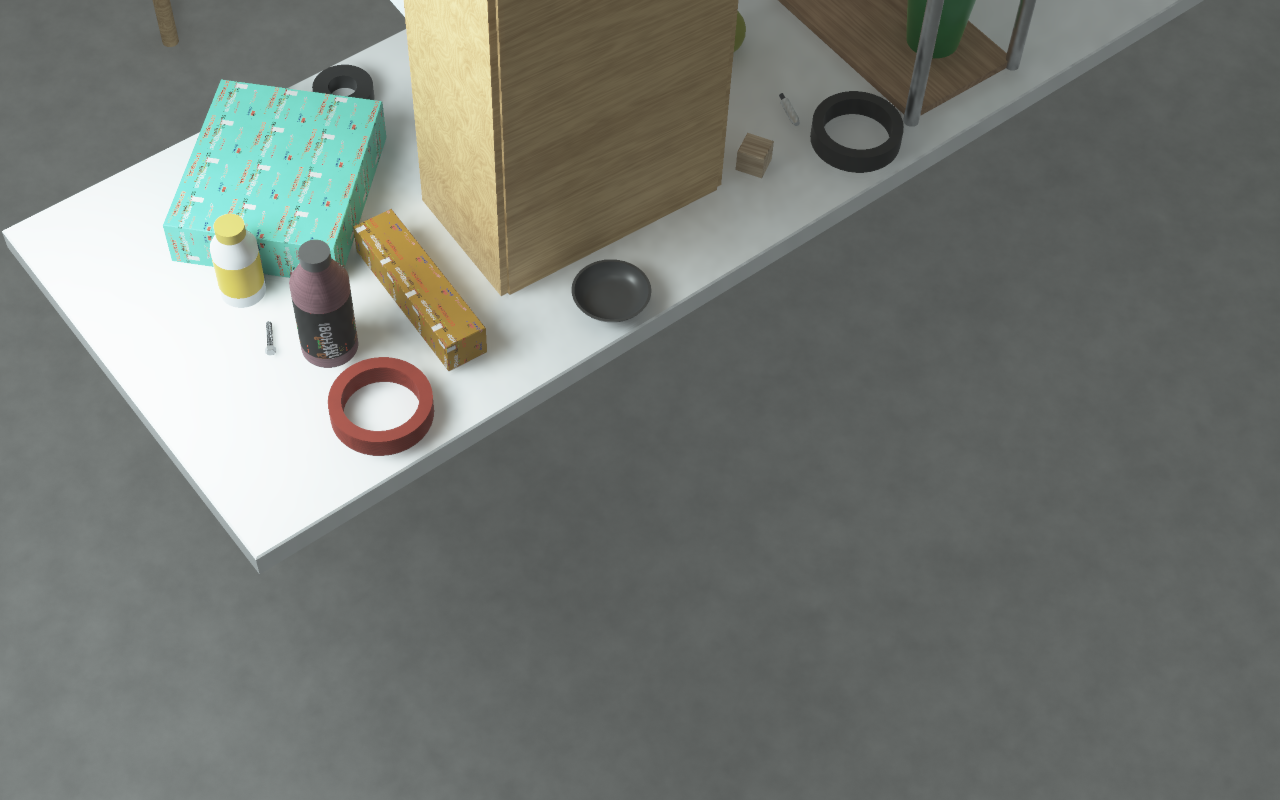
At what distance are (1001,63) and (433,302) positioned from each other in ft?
2.389

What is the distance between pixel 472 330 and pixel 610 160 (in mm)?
218

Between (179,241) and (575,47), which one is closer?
(575,47)

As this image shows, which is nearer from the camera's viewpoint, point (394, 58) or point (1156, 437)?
point (394, 58)

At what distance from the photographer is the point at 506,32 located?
1700mm

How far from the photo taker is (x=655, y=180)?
2.001m

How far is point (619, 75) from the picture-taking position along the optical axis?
6.036ft

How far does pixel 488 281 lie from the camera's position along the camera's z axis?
200.1 centimetres

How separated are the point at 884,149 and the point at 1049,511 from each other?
902 mm

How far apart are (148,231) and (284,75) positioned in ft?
4.298

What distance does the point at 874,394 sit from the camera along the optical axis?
2925 millimetres

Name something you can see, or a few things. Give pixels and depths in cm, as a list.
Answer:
- box (277, 173): 200.3 cm
- bottle (323, 307): 185.3 cm

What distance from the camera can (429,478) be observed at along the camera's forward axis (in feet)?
9.231

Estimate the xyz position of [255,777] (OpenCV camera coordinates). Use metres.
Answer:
(-0.503, 0.494, 2.534)

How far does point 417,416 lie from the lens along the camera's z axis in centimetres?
187.0

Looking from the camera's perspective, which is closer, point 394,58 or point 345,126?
point 345,126

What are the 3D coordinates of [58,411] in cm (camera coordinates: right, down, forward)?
(-86.0, 1.7, 286.4)

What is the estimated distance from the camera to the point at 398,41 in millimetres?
2202
